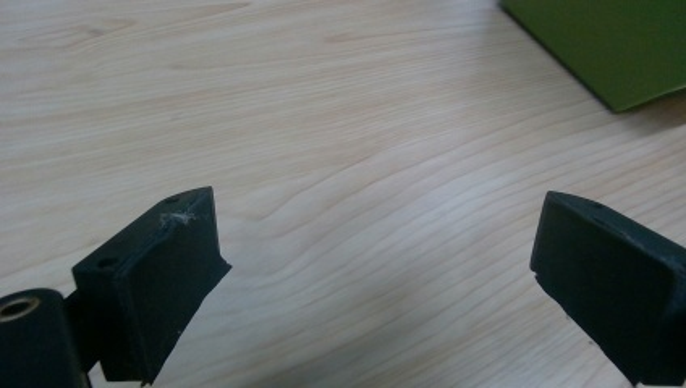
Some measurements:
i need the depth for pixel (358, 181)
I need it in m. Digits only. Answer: 0.164
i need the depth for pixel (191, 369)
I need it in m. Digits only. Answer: 0.119
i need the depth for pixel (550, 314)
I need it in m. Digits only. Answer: 0.135
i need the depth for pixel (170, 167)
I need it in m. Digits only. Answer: 0.162
